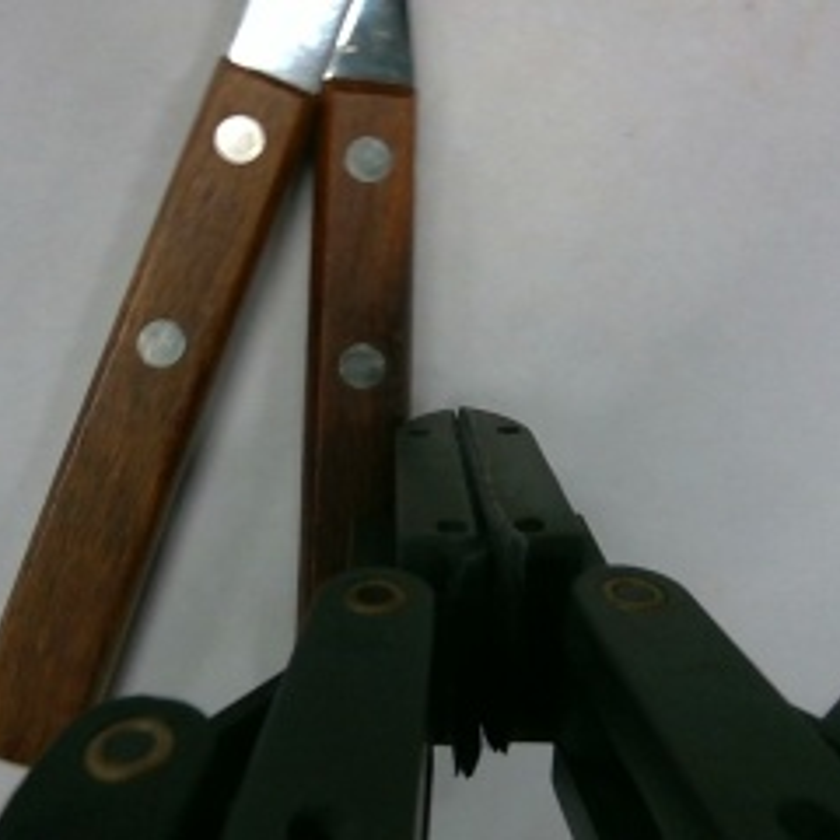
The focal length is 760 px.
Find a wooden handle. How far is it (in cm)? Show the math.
Location: (89, 558)
Opposite edges: (14, 758), (266, 83)
Span in the image = √((266 − 14)² + (758 − 83)²) = 721 px
Real span ≈ 9.4 cm
Depth = focal length × real span ÷ span in the image = 760 × 9.4 ÷ 721 = 9.9 cm
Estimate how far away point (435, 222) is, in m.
0.111
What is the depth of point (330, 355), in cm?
10.2
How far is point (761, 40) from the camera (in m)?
0.113
